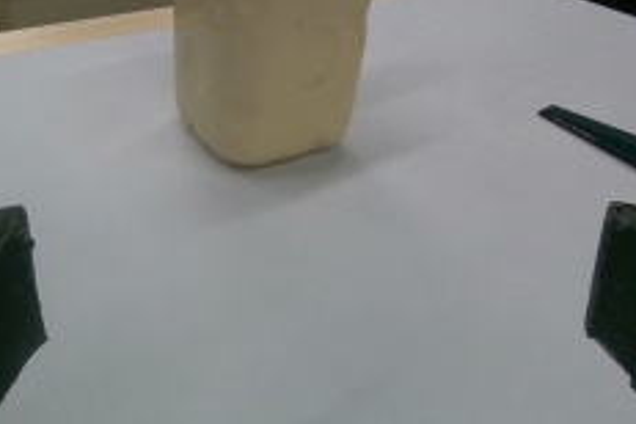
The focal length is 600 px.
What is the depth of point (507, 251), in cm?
27.3
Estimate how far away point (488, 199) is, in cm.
30.7
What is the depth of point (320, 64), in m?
0.29
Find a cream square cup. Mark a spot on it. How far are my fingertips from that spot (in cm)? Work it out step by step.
Where the fingertips would meet: pixel (305, 229), depth ≈ 11.4 cm
Cream square cup: pixel (276, 34), depth ≈ 26.5 cm
Forward = object depth - fingertip depth = 26.5 - 11.4 = 15.1 cm
Right of the fingertips ≈ 0.0 cm
Down from the fingertips ≈ -7.7 cm
Straight-line distance = √(forward² + right² + down²) = √(15.1² + 0.0² + (-7.7)²) = 16.9 cm
